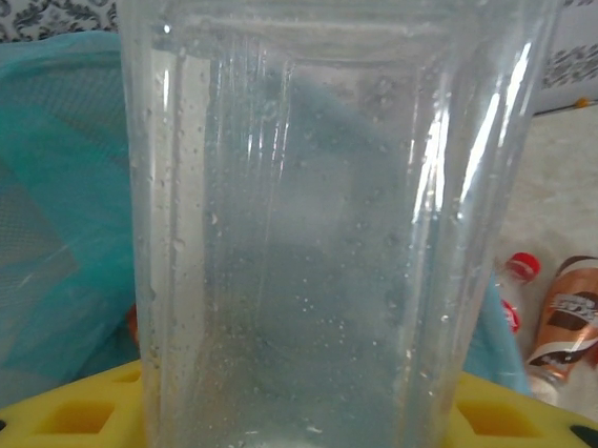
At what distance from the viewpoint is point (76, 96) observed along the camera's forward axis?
0.181m

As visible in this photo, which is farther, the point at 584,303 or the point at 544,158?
the point at 544,158

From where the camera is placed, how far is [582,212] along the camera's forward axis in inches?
21.80

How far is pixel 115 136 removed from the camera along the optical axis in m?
0.206

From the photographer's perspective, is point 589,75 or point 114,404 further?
point 589,75

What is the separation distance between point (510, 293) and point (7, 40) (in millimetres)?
521

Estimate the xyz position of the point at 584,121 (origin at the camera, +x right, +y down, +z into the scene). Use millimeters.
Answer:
(435, -156, 644)

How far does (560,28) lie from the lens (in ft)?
1.645

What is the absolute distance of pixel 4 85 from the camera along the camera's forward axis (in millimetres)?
162

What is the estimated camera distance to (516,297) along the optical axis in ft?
1.547

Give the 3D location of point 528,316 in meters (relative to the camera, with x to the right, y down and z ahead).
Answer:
(0.249, 0.100, 0.455)

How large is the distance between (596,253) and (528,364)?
0.671 feet

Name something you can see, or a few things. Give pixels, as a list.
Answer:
- clear bottle [289, 239]

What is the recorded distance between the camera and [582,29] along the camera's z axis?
0.521 m

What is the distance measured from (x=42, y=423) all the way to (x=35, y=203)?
186 millimetres

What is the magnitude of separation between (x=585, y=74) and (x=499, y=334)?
64.5 cm

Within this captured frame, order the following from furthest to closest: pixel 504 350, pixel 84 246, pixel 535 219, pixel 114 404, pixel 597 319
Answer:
pixel 535 219 → pixel 597 319 → pixel 84 246 → pixel 504 350 → pixel 114 404

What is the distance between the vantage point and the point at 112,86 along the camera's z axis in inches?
7.20
